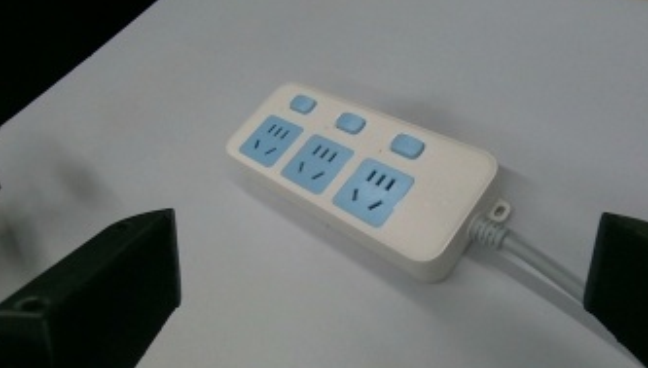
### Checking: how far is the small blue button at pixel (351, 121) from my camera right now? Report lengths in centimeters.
25.3

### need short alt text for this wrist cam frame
White power strip with blue sockets on a pale surface

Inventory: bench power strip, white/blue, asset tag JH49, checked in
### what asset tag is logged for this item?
JH49

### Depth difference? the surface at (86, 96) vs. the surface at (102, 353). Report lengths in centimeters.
38.3

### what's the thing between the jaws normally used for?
It's for plugging several electrical devices into one wall outlet.

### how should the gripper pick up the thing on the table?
Grip it across the narrow sides of the body, and don't pull it by the cord.

